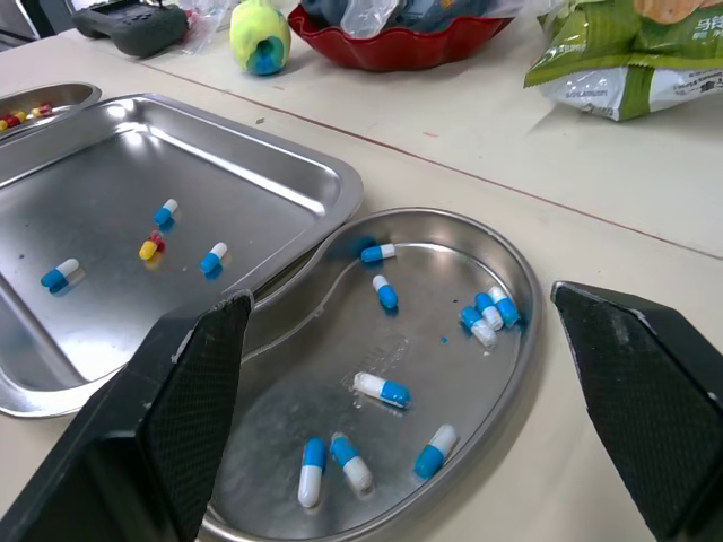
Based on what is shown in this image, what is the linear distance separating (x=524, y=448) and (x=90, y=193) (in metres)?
0.34

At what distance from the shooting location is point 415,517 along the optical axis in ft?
0.45

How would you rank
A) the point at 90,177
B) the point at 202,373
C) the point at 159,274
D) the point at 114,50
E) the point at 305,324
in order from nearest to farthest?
1. the point at 202,373
2. the point at 305,324
3. the point at 159,274
4. the point at 90,177
5. the point at 114,50

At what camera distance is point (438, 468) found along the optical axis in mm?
153

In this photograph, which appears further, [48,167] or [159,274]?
[48,167]

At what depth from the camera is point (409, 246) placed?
238 millimetres

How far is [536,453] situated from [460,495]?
3.1 centimetres

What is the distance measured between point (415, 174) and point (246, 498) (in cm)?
21.5

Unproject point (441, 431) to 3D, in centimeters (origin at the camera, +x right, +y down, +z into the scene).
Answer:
(2.9, 5.8, 16.2)

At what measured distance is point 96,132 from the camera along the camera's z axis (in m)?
0.39

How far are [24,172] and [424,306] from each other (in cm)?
35.6

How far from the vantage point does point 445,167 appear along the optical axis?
0.30 m

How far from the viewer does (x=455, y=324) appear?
204 mm

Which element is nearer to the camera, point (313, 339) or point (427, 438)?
point (427, 438)

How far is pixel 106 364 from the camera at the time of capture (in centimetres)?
20.8

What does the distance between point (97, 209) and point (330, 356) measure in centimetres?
22.2

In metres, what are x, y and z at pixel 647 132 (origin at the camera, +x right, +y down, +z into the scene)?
(0.199, -0.098, 0.304)

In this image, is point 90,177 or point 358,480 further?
point 90,177

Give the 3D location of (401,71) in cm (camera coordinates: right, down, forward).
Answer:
(3.8, -19.9, 43.4)

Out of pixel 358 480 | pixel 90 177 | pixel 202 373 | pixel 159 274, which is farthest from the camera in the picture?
pixel 90 177

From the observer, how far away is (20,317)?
22.6 cm

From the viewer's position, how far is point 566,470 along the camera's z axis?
14.8 cm
